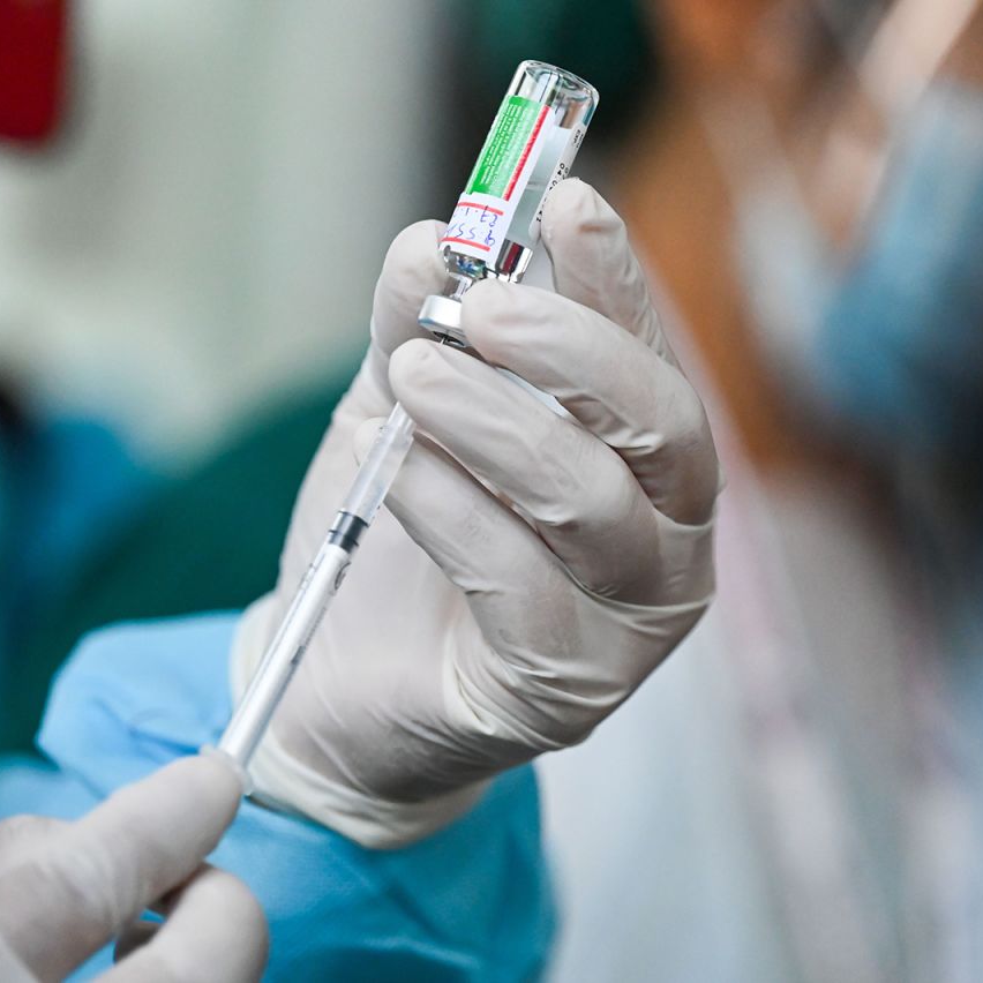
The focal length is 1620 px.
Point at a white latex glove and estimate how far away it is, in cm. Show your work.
Position in the image: (492, 540)
Edge pixels: (361, 841), (628, 239)
Span in pixels = sqrt((628 - 361)^2 + (841 - 239)^2) = 659 px
True span: about 12.5 cm
Depth = focal length * true span / span in pixels = 1620 * 12.5 / 659 = 30.7 cm
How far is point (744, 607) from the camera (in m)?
0.550
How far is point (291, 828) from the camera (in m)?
0.338
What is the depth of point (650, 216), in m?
0.715
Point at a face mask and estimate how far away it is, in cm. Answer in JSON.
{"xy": [961, 255], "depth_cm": 53.2}
